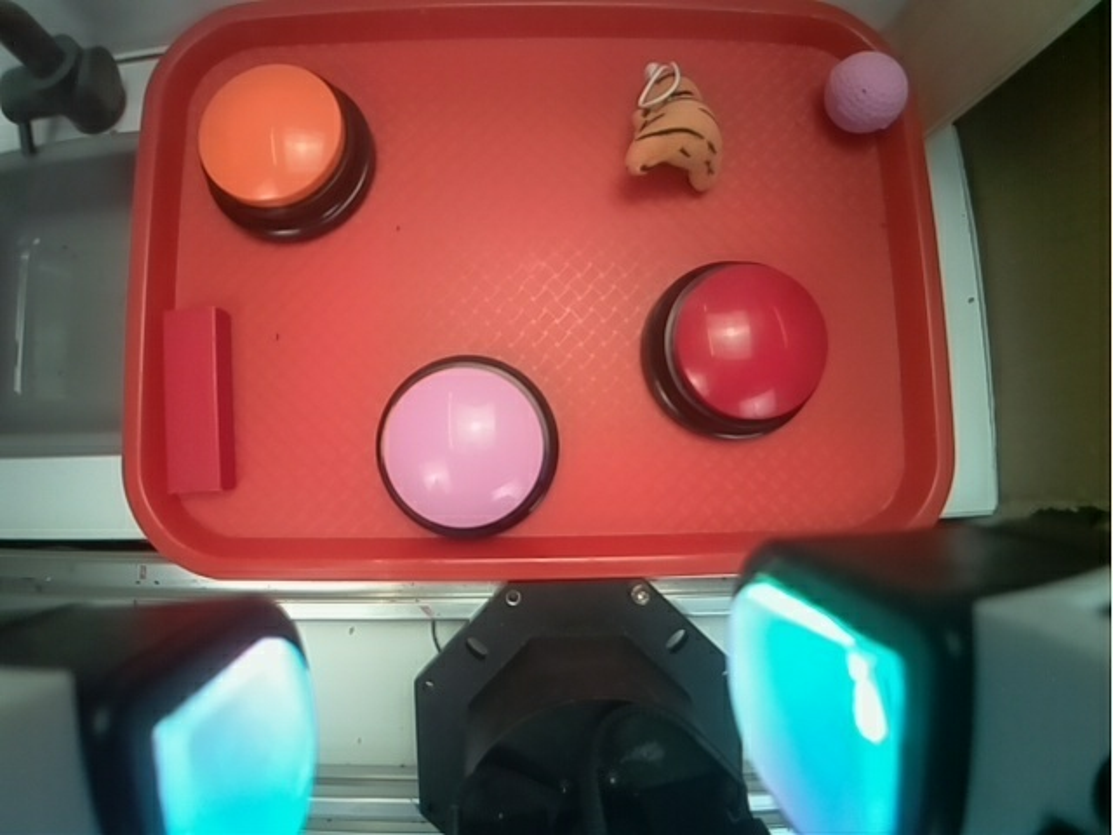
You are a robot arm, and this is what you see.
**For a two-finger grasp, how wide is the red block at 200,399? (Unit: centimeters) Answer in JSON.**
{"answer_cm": 3.4}

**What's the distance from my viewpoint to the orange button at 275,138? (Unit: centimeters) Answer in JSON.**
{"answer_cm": 26.0}

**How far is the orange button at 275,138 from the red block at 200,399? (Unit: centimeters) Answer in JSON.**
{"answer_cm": 12.9}

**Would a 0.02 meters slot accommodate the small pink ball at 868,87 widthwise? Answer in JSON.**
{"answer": false}

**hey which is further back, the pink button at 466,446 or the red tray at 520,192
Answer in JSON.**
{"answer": "red tray"}

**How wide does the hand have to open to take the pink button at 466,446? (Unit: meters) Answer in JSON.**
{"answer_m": 0.080}

